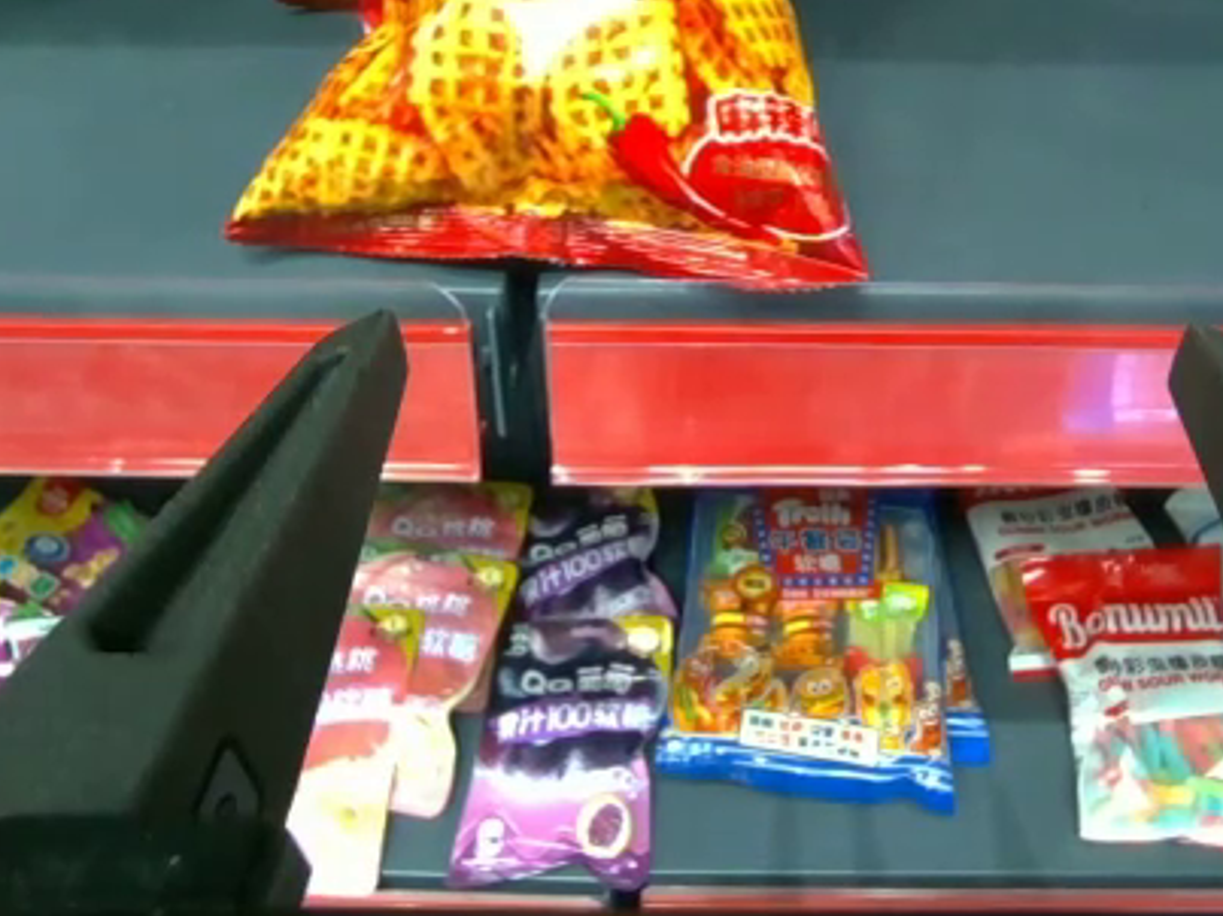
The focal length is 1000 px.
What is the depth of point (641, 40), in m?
0.203
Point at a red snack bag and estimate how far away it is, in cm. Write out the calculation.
Pixel: (1130, 611)
Opposite edges: (1126, 553), (1194, 840)
Apparent span = √((1194 − 1126)² + (840 − 553)²) = 295 px
True span ≈ 17.3 cm
Distance = focal length × true span ÷ apparent span = 1000 × 17.3 ÷ 295 = 58.6 cm
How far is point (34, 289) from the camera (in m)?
0.233
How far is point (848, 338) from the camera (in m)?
0.225
